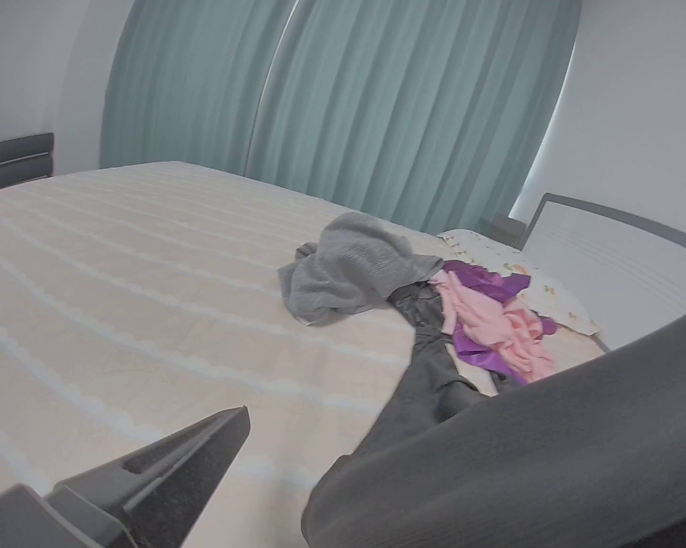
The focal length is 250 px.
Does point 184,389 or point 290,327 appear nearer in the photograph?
point 184,389

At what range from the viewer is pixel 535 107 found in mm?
1079

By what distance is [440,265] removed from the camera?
441 mm

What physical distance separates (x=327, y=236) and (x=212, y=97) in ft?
5.669

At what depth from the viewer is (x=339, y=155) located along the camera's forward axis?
1.409 meters

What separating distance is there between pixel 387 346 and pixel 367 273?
0.340 feet

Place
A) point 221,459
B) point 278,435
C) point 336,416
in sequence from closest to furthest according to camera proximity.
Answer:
point 221,459, point 278,435, point 336,416

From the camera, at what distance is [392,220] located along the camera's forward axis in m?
1.514

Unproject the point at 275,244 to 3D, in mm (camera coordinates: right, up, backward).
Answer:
(-139, 62, -498)

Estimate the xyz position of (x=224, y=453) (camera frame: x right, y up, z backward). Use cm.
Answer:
(-4.4, -6.4, -7.1)

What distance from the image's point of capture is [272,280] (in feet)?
1.216

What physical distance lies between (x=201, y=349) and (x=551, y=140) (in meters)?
1.811

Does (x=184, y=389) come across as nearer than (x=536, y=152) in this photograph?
Yes

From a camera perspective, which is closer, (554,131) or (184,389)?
(184,389)

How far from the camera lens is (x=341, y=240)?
34.9cm

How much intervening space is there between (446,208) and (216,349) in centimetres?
154.1

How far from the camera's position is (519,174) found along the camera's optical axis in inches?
49.89

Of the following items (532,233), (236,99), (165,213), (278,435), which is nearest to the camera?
(278,435)

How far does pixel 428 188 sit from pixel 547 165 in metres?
0.727

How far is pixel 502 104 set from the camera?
1.127 m

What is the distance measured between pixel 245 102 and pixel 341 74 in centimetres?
61.6

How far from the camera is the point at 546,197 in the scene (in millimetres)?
987

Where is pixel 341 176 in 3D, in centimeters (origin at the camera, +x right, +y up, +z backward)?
(-1.4, 59.6, -145.5)
